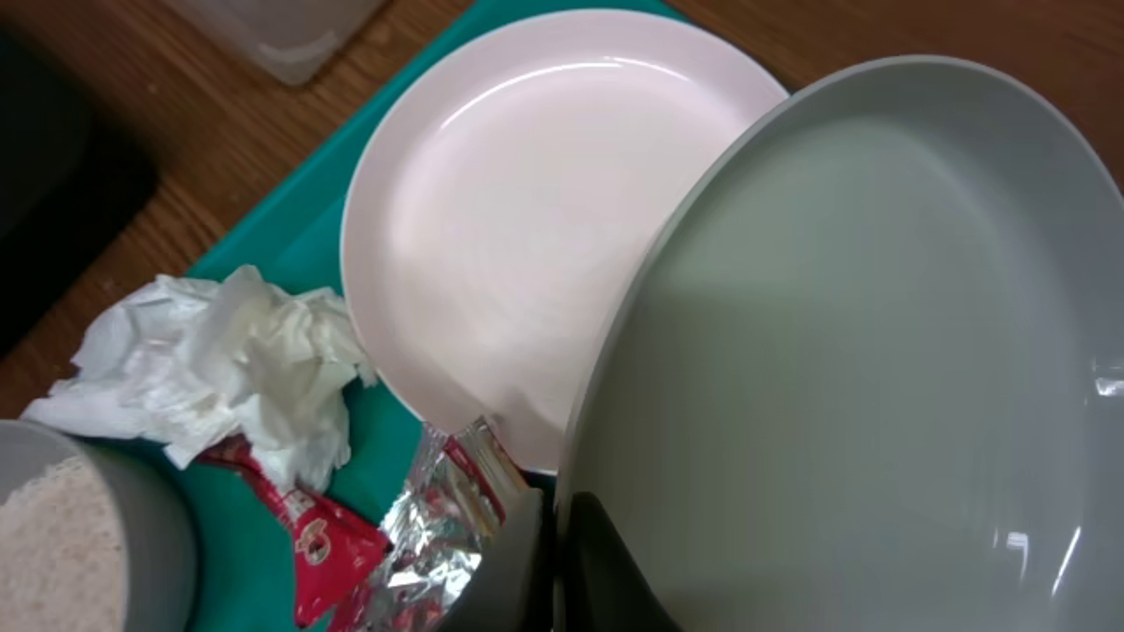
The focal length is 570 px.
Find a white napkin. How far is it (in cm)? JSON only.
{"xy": [213, 360], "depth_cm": 17.1}
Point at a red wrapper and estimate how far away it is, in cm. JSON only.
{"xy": [341, 546], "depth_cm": 20.1}
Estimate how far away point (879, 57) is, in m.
0.25
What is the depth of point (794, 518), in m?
0.13
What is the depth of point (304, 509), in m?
0.20
